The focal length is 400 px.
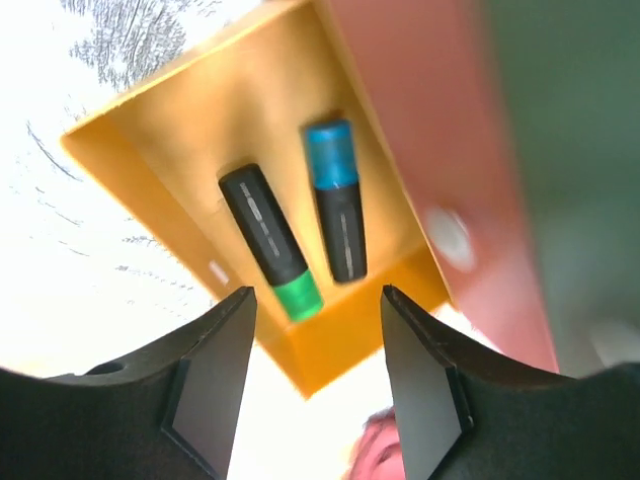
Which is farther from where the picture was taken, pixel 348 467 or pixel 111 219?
pixel 348 467

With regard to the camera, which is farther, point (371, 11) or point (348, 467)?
point (348, 467)

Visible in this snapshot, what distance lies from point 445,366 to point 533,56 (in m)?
0.059

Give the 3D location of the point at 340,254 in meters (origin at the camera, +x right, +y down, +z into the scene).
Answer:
(0.013, 0.009, 0.247)

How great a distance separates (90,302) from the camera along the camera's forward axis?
8.90 inches

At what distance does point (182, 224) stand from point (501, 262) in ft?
0.488

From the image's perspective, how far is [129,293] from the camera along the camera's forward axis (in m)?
0.232

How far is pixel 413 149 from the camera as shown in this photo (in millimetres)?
141

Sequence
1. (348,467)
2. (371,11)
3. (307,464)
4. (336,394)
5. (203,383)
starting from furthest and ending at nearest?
(348,467), (307,464), (336,394), (371,11), (203,383)

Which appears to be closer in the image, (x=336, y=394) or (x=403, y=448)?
(x=403, y=448)

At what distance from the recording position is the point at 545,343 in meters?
0.136

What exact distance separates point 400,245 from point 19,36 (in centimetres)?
23.2

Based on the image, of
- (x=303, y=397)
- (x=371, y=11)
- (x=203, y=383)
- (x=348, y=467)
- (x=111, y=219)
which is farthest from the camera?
(x=348, y=467)

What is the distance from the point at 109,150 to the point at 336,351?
0.171m

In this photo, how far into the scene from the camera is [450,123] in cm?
10.9

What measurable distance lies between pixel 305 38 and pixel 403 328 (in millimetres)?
161

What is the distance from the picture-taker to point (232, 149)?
216 mm

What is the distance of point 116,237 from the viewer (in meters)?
0.216

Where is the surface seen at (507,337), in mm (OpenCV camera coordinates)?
(80, 41, 167)

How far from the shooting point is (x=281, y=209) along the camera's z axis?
22.6 cm

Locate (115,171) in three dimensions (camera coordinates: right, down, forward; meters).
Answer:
(-0.081, -0.027, 0.158)

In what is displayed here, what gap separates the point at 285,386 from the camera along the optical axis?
1.001ft

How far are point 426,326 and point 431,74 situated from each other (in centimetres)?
6.5
